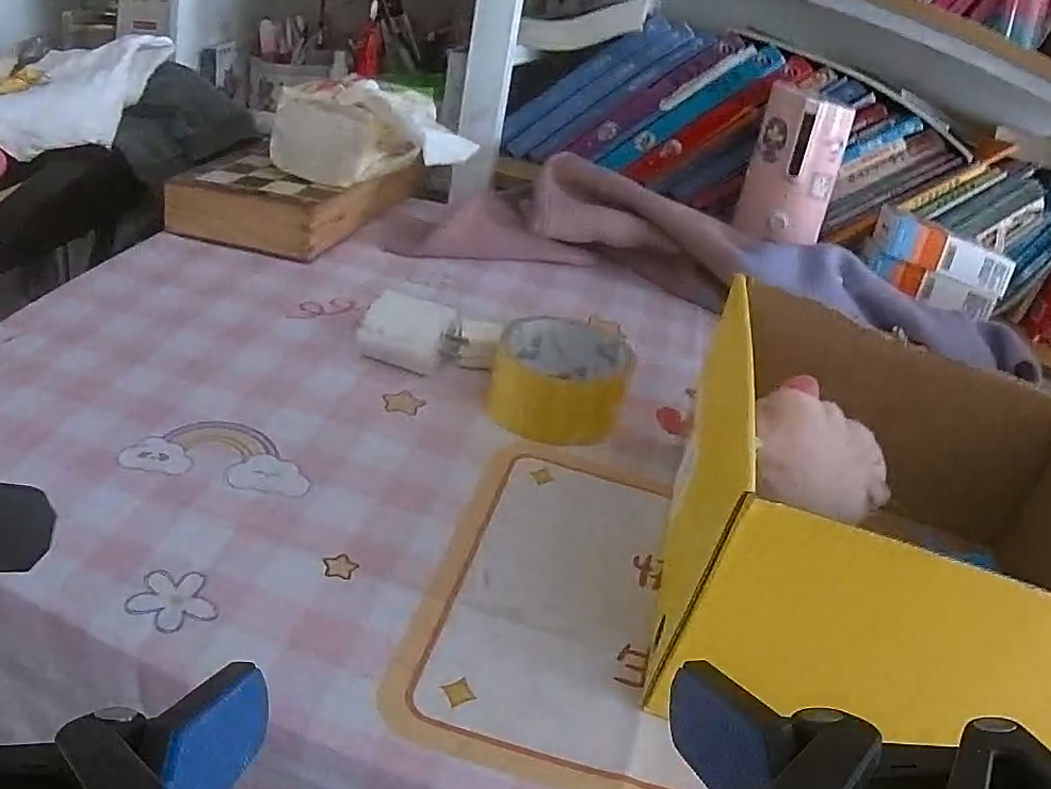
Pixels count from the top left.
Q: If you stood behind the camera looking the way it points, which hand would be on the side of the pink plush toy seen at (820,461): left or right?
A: right
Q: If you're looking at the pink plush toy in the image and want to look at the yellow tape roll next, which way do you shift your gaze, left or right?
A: left
